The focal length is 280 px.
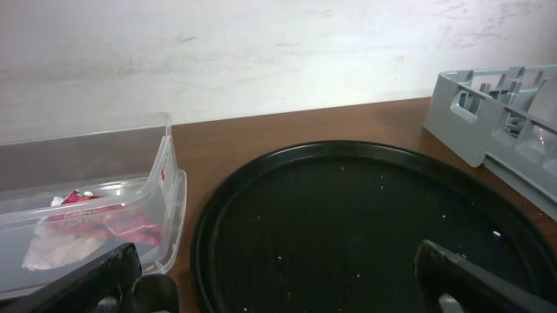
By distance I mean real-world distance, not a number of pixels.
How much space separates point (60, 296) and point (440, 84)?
1.882ft

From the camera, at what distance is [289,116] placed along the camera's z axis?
62.2cm

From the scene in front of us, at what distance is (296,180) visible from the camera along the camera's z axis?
0.415 m

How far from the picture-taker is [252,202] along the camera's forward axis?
1.243 feet

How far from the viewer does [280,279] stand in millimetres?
279

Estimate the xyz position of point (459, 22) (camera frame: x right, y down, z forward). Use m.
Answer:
(0.402, -0.303, 0.625)

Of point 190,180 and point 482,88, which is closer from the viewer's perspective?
point 190,180

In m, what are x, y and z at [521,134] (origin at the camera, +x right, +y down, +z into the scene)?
(0.301, -0.029, 0.348)

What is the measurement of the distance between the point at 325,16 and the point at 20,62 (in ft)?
1.863

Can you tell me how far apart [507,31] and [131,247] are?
880 millimetres

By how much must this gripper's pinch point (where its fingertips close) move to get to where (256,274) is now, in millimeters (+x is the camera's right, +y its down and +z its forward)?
(-23, 85, 190)

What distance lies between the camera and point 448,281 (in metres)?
0.078

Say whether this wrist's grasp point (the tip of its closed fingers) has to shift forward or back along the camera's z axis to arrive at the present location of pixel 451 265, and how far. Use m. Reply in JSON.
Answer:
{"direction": "back", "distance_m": 0.019}

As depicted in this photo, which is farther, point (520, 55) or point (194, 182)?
point (520, 55)

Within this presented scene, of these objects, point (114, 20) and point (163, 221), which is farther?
point (114, 20)

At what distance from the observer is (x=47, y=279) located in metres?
0.269

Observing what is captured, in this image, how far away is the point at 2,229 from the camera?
0.224 meters

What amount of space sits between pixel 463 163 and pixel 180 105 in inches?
21.08

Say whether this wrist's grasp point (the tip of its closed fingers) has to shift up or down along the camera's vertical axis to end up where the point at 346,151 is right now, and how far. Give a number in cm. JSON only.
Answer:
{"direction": "up", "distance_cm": 4.3}

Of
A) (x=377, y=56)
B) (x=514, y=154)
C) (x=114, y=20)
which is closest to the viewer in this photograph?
(x=514, y=154)

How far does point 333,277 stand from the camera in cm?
27.7

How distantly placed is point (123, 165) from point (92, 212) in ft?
0.676

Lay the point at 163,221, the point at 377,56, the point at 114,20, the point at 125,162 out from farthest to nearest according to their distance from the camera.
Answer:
1. the point at 377,56
2. the point at 114,20
3. the point at 125,162
4. the point at 163,221

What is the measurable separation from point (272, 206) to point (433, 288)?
0.292 meters

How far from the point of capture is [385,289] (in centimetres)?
26.4

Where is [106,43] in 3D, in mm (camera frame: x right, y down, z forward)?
(-317, -207, 511)

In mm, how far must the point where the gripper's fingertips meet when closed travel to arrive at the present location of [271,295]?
195
